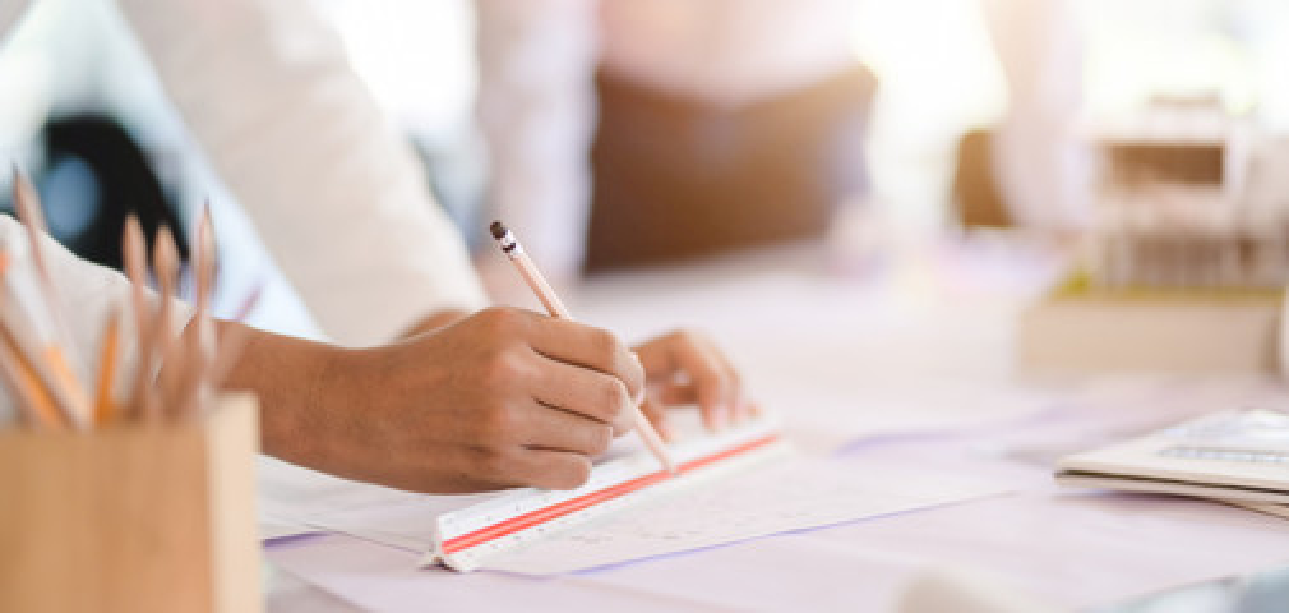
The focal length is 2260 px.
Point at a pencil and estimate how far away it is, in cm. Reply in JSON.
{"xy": [49, 297], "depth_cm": 81.7}
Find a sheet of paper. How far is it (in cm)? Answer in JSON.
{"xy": [744, 514], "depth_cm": 105.9}
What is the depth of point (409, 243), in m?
1.418
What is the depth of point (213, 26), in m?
1.417
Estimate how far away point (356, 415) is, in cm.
100.3
